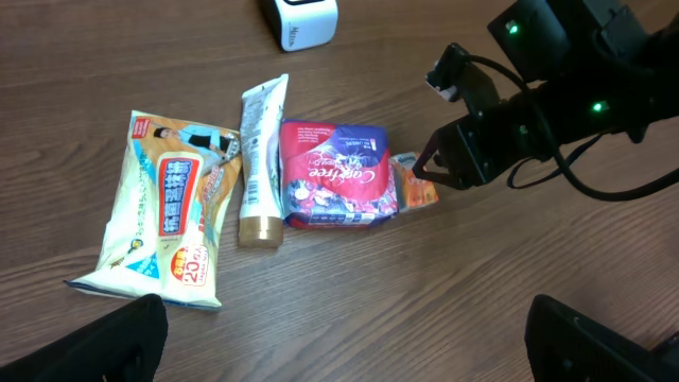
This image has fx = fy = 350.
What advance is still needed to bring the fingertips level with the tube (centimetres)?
23.0 centimetres

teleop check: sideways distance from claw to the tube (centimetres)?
Left: 8.2 centimetres

